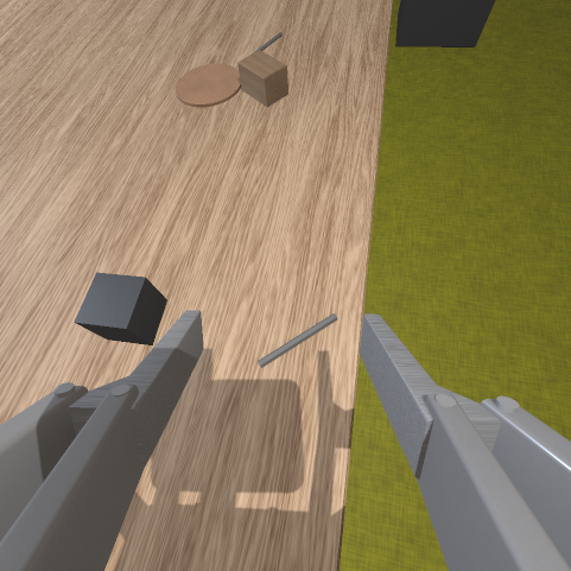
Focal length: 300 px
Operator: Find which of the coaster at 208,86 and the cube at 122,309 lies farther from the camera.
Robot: the coaster
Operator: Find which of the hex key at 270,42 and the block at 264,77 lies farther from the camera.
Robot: the hex key
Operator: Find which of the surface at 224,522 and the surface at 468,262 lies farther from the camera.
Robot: the surface at 468,262
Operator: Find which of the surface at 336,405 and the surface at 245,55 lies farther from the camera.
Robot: the surface at 245,55
